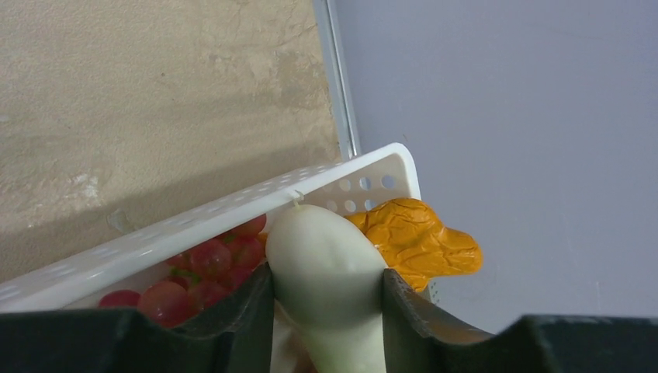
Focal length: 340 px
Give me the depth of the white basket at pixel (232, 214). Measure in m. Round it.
0.11
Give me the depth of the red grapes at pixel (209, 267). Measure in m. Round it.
0.15
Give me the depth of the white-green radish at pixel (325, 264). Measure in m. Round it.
0.13
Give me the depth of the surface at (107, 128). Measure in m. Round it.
0.16
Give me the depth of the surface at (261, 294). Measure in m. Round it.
0.10
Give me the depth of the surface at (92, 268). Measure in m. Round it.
0.08
